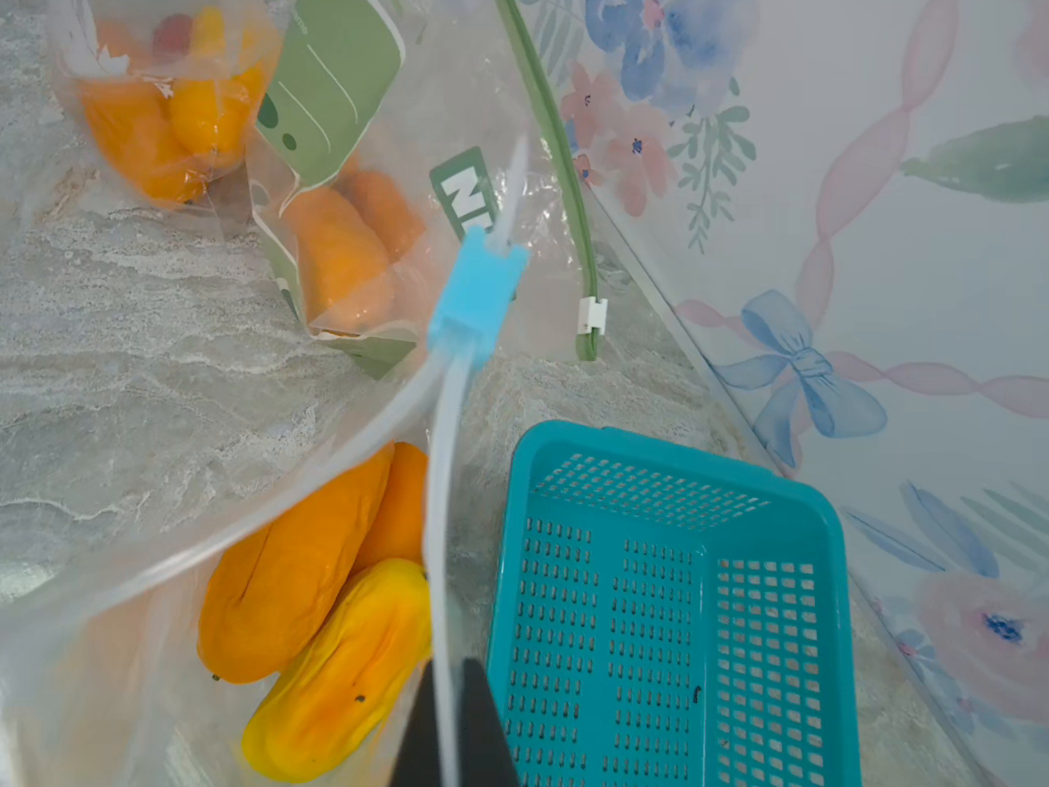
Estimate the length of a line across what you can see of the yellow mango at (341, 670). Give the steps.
Real span ≈ 5.1 cm
Opposite edges: (308, 646), (392, 708)
Span in the image = √((392 − 308)² + (708 − 646)²) = 104 px
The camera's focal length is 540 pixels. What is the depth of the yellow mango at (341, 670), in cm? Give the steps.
Depth = focal length × real span ÷ span in the image = 540 × 5.1 ÷ 104 = 26.5 cm
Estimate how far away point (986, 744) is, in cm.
51.1
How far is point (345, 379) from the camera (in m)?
0.429
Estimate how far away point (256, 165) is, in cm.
34.0
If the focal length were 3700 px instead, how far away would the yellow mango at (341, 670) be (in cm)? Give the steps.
Depth = focal length × real span ÷ span in the image = 3700 × 5.1 ÷ 104 = 181.4 cm
